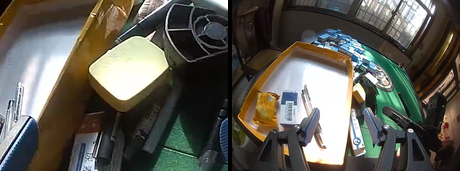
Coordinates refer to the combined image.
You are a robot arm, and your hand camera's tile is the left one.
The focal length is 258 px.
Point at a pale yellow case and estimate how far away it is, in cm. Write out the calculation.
Position in the image: (130, 72)
Endpoints: (112, 48), (148, 98)
Size in the image = √((148 − 112)² + (98 − 48)²) = 62 px
Actual size ≈ 5.2 cm
Distance from the camera = focal length × actual size / size in the image = 258 × 5.2 / 62 = 21.6 cm
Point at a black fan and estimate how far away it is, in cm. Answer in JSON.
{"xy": [203, 30], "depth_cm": 20.3}
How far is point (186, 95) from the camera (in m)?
0.209
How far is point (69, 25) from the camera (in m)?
0.334
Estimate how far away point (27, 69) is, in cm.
31.8
